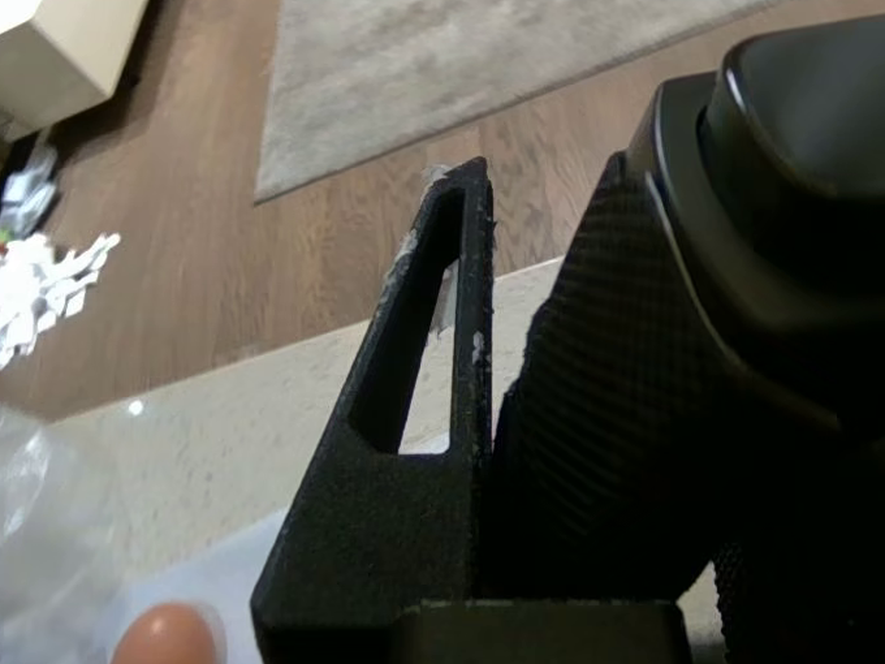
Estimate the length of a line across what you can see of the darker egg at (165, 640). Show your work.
True size ≈ 4.2 cm
Edge pixels: (120, 640), (218, 641)
Apparent size = √((218 - 120)² + (641 - 640)²) = 98 px
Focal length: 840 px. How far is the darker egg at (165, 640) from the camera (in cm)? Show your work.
Depth = focal length · true size / apparent size = 840 · 4.2 / 98 = 36.0 cm
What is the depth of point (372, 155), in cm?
200.6
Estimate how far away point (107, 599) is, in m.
0.41
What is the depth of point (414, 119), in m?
2.03
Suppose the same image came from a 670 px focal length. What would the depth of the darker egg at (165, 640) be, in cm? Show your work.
Depth = focal length · true size / apparent size = 670 · 4.2 / 98 = 28.7 cm
